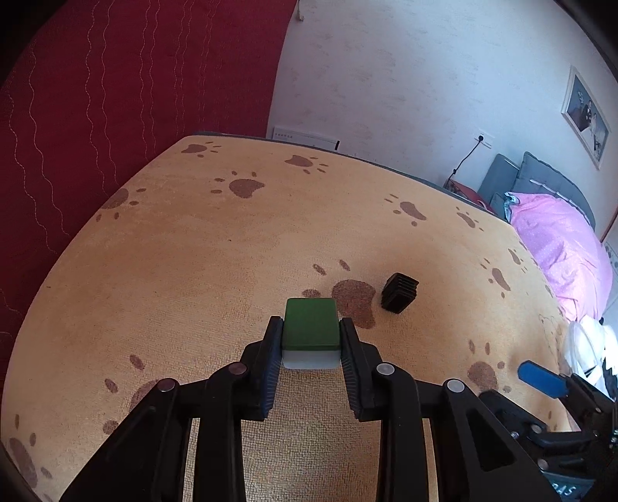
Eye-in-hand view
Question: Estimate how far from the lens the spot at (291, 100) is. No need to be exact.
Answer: Approximately 1.16 m

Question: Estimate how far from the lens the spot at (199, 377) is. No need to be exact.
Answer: Approximately 0.11 m

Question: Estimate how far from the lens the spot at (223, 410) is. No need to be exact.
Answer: Approximately 0.06 m

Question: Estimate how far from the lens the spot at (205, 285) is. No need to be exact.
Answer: Approximately 0.16 m

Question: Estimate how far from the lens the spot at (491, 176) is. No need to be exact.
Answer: Approximately 1.25 m

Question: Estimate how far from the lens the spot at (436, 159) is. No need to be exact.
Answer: Approximately 1.30 m

